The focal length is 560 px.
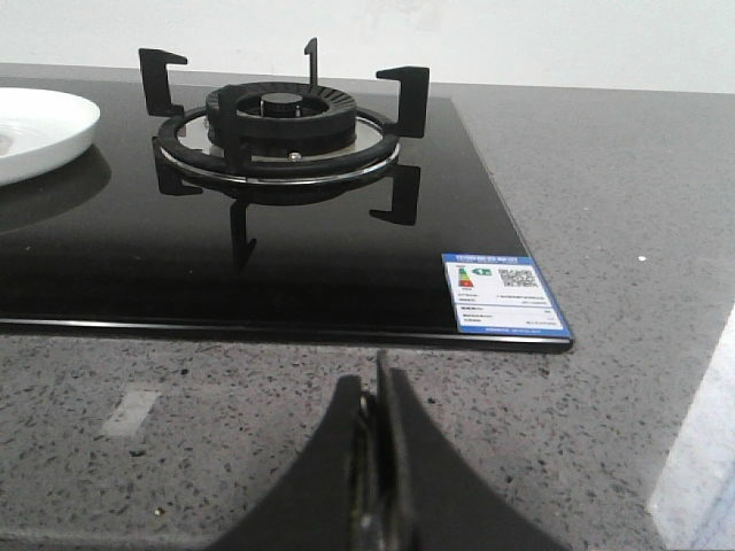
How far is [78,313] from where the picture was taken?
0.235 metres

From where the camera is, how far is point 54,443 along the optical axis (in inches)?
7.19

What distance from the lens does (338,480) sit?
0.247 ft

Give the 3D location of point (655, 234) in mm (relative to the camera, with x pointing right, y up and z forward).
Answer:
(173, 16, 339)

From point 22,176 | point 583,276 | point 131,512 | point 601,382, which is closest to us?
point 131,512

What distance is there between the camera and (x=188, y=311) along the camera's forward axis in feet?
0.783

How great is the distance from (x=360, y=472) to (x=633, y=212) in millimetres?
339

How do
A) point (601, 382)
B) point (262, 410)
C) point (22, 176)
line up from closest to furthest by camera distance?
point (262, 410)
point (601, 382)
point (22, 176)

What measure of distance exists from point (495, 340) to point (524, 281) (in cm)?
5.1

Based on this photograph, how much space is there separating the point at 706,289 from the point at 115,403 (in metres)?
0.276

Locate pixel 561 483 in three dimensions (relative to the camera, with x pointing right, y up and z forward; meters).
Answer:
(0.062, -0.070, 0.179)

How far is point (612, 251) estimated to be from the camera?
1.038ft

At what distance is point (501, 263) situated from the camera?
285 mm

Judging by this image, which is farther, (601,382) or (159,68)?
(159,68)

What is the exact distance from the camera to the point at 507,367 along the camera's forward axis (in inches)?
8.87

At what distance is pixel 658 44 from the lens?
668 millimetres

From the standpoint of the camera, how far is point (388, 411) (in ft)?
0.309

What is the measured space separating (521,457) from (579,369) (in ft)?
0.188

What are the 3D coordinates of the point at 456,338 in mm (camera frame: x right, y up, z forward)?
(38, -31, 230)

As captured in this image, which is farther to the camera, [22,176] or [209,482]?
[22,176]

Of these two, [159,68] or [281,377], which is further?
[159,68]

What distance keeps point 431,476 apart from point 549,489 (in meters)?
0.120

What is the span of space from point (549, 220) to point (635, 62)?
444 mm
